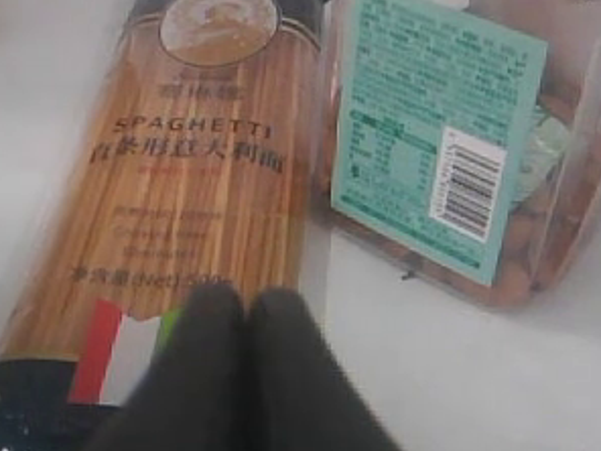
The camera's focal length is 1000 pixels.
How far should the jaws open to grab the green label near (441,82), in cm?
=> about 6.4 centimeters
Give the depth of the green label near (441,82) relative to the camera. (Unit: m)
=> about 0.309 meters
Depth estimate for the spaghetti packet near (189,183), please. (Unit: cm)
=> about 35.1 centimeters
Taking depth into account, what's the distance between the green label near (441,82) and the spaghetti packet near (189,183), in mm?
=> about 97 millimeters
